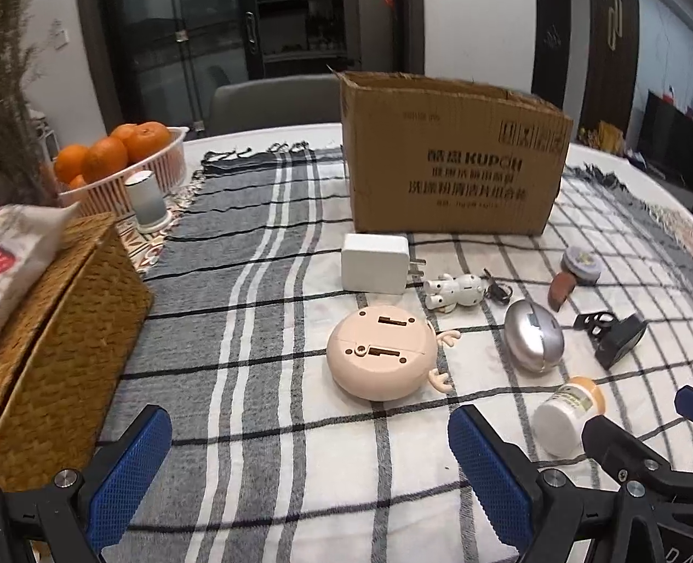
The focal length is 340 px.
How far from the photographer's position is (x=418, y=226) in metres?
0.345

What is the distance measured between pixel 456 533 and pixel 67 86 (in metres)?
2.067

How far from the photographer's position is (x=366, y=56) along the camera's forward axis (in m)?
1.449

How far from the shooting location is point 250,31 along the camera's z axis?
1.193 meters

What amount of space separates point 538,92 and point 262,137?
3407 mm

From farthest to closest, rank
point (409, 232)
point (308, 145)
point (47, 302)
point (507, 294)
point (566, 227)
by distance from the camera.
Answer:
point (308, 145) > point (566, 227) > point (409, 232) > point (507, 294) > point (47, 302)

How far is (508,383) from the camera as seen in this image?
0.219 m

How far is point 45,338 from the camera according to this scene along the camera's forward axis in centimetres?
13.7

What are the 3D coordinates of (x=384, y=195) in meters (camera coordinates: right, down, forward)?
(0.037, -0.084, 0.319)

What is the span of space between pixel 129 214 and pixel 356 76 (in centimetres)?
36.1

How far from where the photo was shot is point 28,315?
0.139 m

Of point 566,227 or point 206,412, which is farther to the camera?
point 566,227

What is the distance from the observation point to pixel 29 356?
0.122 metres

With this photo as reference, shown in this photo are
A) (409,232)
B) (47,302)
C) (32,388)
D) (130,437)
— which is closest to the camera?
(130,437)

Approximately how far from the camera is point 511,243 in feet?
1.142

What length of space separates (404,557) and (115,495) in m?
0.152

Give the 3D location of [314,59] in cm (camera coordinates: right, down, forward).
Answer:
(-25.4, -222.4, 283.3)

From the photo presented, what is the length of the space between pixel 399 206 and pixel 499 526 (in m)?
0.297

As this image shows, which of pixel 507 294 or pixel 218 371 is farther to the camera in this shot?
pixel 507 294

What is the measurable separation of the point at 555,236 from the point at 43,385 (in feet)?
1.682

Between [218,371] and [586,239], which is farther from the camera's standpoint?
[586,239]

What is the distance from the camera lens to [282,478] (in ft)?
0.556

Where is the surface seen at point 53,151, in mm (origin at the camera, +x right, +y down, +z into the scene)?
(-1496, -744, 1174)
